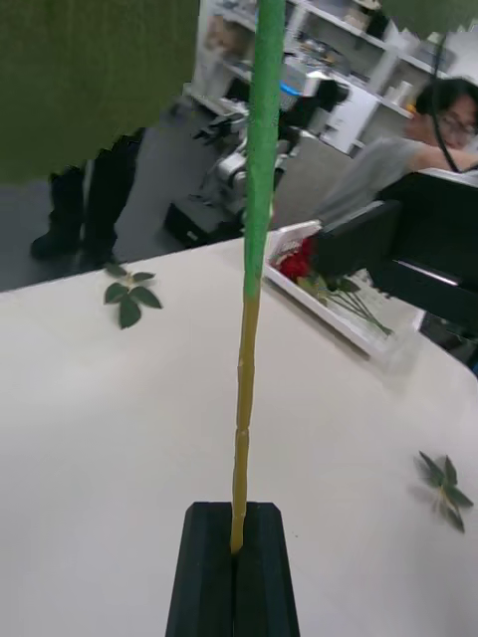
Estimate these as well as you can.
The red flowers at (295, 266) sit 92.3 cm from the camera.
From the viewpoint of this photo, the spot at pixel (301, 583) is 40.4 cm away.
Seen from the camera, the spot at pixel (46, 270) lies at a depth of 174.6 cm.
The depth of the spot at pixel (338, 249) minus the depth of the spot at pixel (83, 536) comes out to -18.1 cm.
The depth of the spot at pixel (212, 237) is 245.7 cm.
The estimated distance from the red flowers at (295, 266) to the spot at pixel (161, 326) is 42.0 cm.
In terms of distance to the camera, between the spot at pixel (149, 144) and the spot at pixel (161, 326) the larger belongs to the spot at pixel (149, 144).
